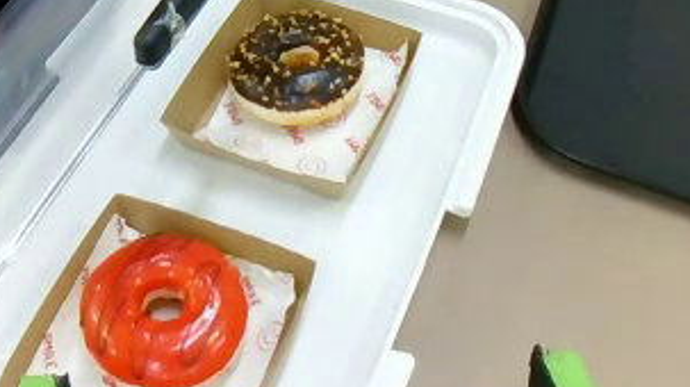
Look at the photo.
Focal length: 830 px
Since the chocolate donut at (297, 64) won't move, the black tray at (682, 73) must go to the left in the image to meet it.
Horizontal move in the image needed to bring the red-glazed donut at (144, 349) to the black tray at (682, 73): right.
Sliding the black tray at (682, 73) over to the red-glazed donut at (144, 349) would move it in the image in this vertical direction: down.
